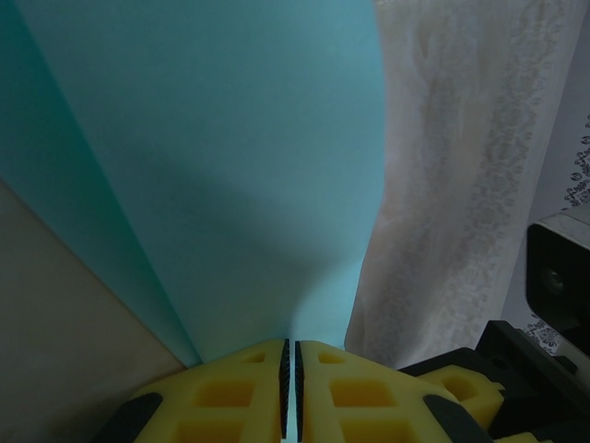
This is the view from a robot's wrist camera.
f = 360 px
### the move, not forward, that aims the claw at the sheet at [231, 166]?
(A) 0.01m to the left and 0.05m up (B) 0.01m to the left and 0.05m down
A

